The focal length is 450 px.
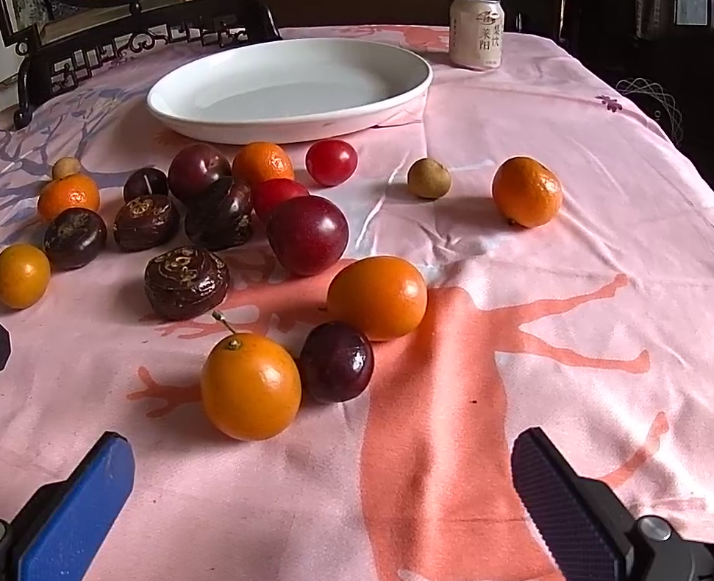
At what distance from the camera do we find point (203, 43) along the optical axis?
0.56 meters

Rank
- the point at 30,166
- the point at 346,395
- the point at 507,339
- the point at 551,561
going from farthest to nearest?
the point at 30,166
the point at 507,339
the point at 346,395
the point at 551,561

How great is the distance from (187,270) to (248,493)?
10.4 cm

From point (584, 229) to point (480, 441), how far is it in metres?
0.16

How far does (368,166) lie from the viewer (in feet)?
0.98

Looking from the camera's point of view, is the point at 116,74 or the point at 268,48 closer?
the point at 268,48

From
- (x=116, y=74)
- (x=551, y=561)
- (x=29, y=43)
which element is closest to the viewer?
(x=551, y=561)

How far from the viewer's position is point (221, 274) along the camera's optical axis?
205 millimetres

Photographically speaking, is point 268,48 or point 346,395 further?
point 268,48

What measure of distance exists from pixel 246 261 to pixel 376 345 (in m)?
0.09

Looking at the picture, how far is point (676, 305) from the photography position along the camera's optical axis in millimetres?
197

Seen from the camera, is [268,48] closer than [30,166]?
No

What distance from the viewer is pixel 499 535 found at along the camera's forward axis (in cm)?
12.7

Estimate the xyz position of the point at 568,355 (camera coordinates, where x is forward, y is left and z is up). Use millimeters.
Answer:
(180, -92, -27)

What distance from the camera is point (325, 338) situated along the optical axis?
16.2cm

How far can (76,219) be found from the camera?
0.23m

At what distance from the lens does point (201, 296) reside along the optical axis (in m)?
0.20

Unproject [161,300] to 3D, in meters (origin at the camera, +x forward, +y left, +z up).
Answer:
(0.193, 0.089, -0.004)

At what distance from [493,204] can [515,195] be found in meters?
0.03

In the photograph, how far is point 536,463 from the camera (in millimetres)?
94

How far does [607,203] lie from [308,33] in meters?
0.56

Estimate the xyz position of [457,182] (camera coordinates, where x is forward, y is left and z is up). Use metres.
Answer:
(0.283, -0.065, 0.069)

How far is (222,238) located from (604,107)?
15.18 inches
